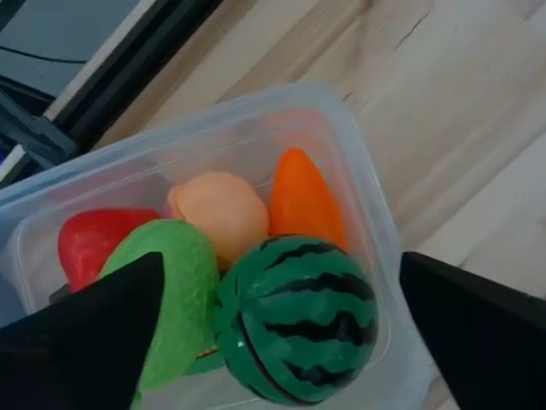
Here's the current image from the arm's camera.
Is the claim 'the dark green striped ball at pixel (x=300, y=319) is nearer the camera than the orange carrot at pixel (x=305, y=199)' true?
yes

If detections are sorted by top-left-origin y in descending order, which comes first, the dark green striped ball at pixel (x=300, y=319) or the orange carrot at pixel (x=305, y=199)?
the dark green striped ball

